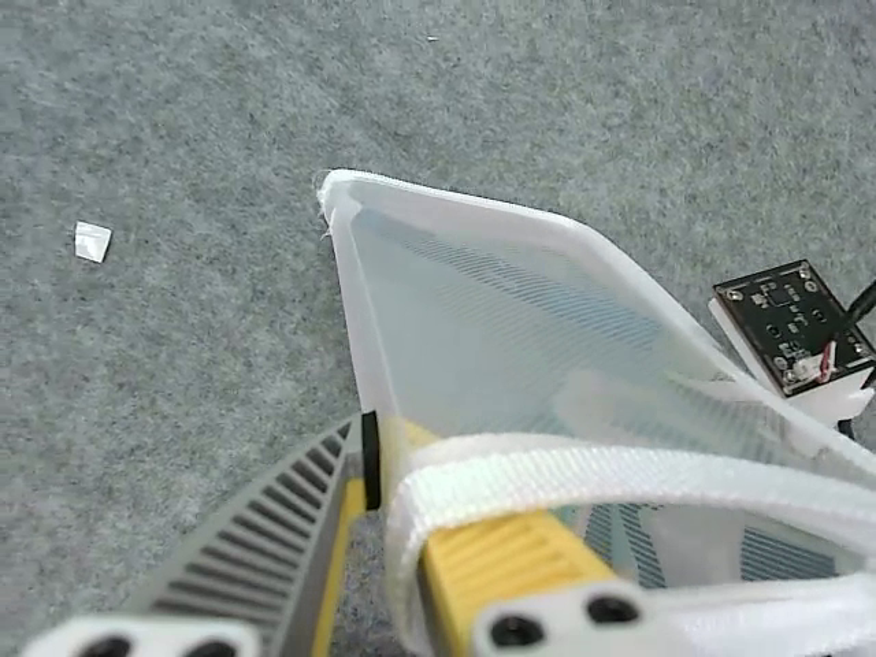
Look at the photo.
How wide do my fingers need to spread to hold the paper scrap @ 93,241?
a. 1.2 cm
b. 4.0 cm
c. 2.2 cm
a.
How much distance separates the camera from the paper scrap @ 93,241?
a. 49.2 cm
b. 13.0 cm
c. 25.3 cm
c.
